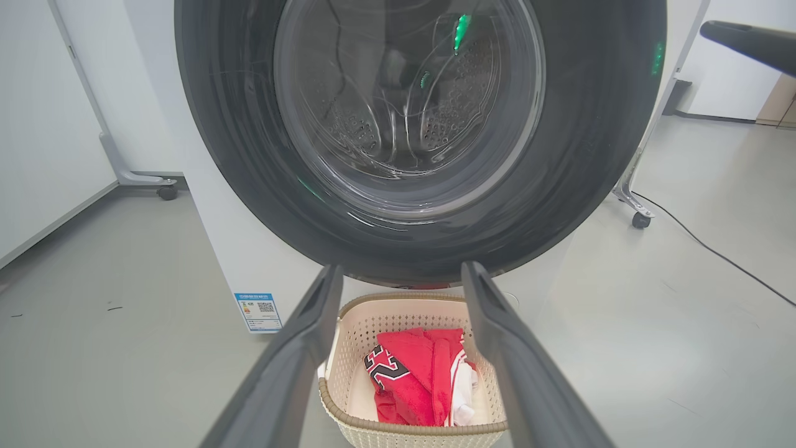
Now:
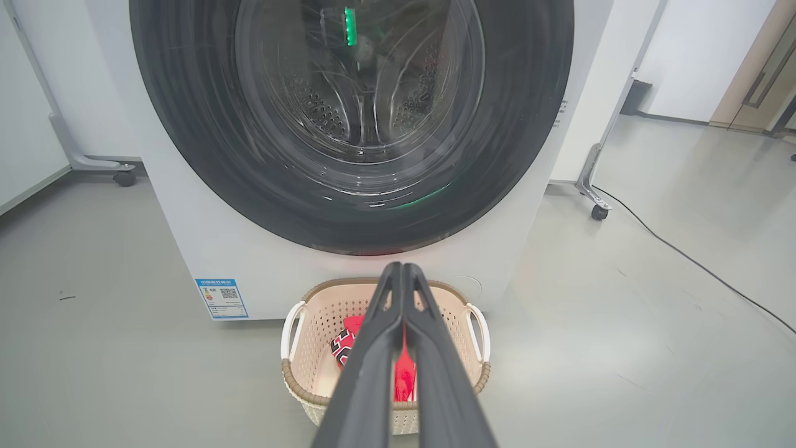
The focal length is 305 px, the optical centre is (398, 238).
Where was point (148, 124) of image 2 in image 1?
[193, 147]
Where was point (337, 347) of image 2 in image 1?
[371, 363]
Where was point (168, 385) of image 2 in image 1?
[208, 398]
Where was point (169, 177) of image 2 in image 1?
[211, 197]
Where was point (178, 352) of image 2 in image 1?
[218, 365]
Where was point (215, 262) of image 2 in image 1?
[253, 277]
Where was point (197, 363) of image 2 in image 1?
[236, 377]
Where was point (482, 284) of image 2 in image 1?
[519, 300]
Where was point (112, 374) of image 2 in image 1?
[156, 387]
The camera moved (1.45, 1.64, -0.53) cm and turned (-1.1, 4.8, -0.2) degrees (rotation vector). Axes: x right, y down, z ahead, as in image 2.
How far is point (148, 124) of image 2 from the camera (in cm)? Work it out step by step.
Same point in image 1: (193, 147)
Lens distortion: too large to triangulate
Depth ~ 36.7 cm
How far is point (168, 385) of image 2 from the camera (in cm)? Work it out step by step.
Same point in image 1: (208, 398)
Lens distortion: too large to triangulate
Depth ~ 41.7 cm
